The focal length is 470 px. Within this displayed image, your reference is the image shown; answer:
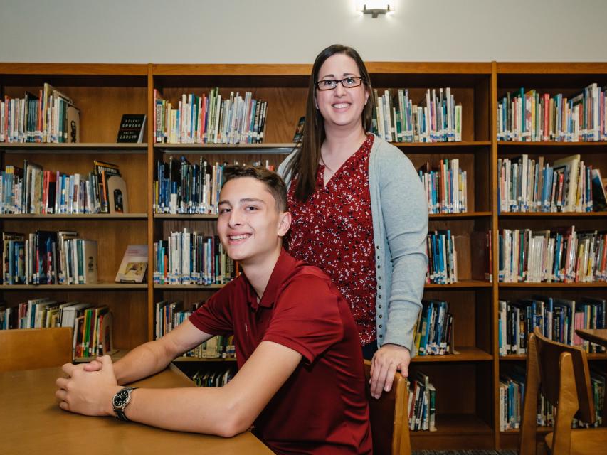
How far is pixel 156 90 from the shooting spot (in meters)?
2.96

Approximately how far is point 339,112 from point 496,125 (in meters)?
1.88

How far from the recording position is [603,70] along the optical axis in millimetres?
3001

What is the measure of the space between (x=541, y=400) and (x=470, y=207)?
1.31 m

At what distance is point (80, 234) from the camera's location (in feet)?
10.5

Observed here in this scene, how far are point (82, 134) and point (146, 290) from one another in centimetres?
118

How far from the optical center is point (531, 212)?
117 inches

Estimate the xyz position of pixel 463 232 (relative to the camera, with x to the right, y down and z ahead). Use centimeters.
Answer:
(111, 3, 328)

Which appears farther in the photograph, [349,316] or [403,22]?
[403,22]

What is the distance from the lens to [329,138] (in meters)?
1.56

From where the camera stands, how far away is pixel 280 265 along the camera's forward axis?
3.94 feet

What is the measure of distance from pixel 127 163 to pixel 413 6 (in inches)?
91.0

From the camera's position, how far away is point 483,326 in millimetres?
3099

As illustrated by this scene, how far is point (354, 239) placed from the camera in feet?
4.88

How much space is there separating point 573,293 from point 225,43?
3.00 metres

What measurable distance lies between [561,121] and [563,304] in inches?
45.9

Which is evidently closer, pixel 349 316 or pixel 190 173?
pixel 349 316

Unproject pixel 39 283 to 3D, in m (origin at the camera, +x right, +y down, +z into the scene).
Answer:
(-1.62, 0.34, 2.84)

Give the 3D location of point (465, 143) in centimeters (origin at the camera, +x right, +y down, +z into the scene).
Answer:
(100, -52, 293)

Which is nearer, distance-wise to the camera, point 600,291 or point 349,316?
point 349,316

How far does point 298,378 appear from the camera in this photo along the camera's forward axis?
3.45ft
